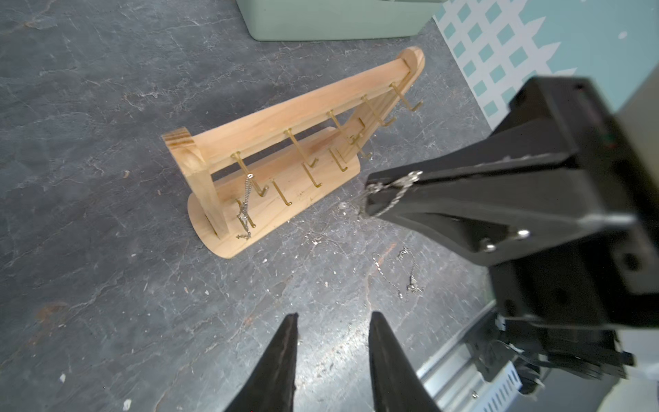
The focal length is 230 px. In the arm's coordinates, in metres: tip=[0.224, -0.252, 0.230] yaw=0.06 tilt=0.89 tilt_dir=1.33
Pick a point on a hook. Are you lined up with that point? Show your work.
Hook: at (287, 132)
Spot straight below the gripper: (272, 306)
Gap right in the image ≈ -0.019 m, after correcting for the viewing angle (in raw pixels, the point is right of the landing spot)
Gap up in the image ≈ 0.113 m
Image right, in the arm's axes = (cos(yaw), sin(yaw)) = (cos(0.06), sin(0.06)) = (0.998, 0.060)
Image up, in the arm's axes = (-sin(yaw), cos(yaw)) = (-0.060, 0.998)
Move = gap right × image right + gap up × image up = -0.019 × (0.998, 0.060) + 0.113 × (-0.060, 0.998) = (-0.026, 0.112) m
New position = tip + move = (0.224, -0.252) + (-0.026, 0.112) = (0.198, -0.140) m
Length of the move = √((-0.026)² + 0.112²) = 0.115 m
Lined up (within 0.02 m)? 0.115 ≥ 0.02, so no
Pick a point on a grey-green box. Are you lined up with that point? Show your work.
Grey-green box: at (298, 20)
Spot straight below the gripper: (272, 306)
Gap right in the image ≈ 0.000 m
Gap up in the image ≈ 0.398 m
Image right, in the arm's axes = (cos(yaw), sin(yaw)) = (cos(0.06), sin(0.06)) = (0.998, 0.060)
Image up, in the arm's axes = (-sin(yaw), cos(yaw)) = (-0.060, 0.998)
Move = gap right × image right + gap up × image up = 0.000 × (0.998, 0.060) + 0.398 × (-0.060, 0.998) = (-0.024, 0.397) m
New position = tip + move = (0.224, -0.252) + (-0.024, 0.397) = (0.200, 0.145) m
Length of the move = √((-0.024)² + 0.397²) = 0.398 m
Lined up (within 0.02 m)? 0.398 ≥ 0.02, so no
